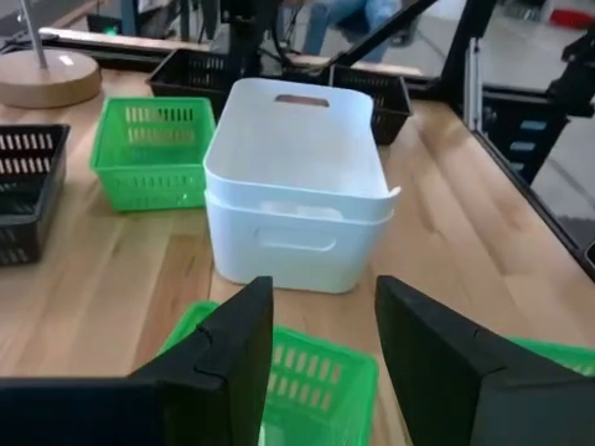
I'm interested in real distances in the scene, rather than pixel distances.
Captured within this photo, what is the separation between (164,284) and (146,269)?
0.023 m

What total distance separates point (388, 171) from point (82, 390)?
0.488m

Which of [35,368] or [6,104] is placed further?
[6,104]

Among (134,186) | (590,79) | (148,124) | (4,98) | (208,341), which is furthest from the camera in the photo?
(590,79)

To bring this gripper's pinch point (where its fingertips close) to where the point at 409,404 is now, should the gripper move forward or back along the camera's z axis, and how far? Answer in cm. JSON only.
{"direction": "back", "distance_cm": 2.6}

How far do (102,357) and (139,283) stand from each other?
0.067 metres

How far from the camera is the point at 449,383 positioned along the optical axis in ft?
0.222

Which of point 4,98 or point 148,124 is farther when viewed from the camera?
point 4,98

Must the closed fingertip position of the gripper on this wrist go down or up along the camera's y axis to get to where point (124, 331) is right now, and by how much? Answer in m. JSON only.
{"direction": "down", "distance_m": 0.056}

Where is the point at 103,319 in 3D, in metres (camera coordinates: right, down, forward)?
(-0.139, 0.069, 0.284)

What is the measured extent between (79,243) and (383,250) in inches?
10.63

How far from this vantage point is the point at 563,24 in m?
4.192

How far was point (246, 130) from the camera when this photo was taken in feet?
1.324

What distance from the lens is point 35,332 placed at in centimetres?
26.9

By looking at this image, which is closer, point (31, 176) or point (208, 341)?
point (208, 341)

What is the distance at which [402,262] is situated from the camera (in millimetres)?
371

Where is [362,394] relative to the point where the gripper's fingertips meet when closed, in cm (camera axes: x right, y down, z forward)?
(2.5, 7.0, 10.0)

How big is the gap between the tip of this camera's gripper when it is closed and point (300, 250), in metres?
0.184

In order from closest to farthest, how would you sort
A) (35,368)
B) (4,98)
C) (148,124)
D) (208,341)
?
1. (208,341)
2. (35,368)
3. (148,124)
4. (4,98)

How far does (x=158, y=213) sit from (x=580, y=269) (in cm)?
41.5

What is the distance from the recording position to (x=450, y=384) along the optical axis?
6.7 cm

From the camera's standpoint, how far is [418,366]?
3.10 inches

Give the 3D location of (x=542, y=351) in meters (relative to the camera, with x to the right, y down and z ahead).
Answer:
(0.150, 0.079, 0.245)

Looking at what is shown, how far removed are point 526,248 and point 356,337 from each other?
227 millimetres

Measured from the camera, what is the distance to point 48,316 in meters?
0.280

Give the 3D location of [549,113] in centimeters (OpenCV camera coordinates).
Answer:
(45.8, -19.9, 73.0)

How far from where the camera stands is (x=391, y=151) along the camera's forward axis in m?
0.537
